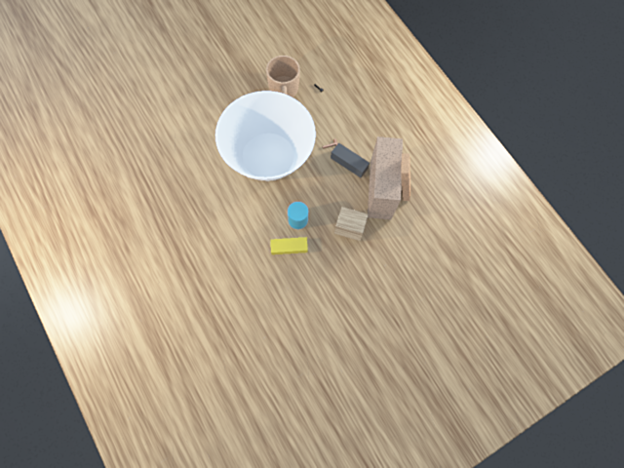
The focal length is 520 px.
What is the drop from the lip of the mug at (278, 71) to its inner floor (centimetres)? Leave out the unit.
7

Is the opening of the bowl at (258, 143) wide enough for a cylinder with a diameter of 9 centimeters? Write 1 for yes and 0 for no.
1

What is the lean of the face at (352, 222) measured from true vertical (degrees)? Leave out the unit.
90

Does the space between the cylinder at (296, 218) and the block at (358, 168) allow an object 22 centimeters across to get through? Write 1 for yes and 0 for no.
0

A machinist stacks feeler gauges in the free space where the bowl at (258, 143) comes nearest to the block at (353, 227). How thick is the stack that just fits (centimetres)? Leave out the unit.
12

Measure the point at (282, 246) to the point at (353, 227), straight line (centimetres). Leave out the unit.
16

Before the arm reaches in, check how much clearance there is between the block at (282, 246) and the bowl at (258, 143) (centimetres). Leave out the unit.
13

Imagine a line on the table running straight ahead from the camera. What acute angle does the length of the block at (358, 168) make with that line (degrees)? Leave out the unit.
58

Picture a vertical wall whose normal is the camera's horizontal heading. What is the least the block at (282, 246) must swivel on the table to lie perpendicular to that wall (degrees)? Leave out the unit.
82

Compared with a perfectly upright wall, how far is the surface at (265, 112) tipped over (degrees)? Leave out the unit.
24

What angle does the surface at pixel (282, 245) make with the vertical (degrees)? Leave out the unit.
90

